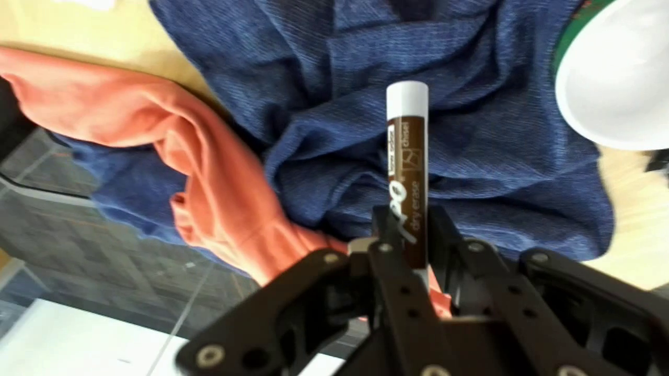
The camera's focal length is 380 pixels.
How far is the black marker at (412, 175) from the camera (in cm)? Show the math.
Real span ≈ 1.6 cm
Opposite edges: (388, 175), (427, 175)
Span in the image = 427 - 388 = 39 px
Distance from the camera = focal length × real span / span in the image = 380 × 1.6 / 39 = 15.6 cm
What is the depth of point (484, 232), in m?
0.40
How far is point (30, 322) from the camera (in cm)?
356.2
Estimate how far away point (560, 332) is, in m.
0.08
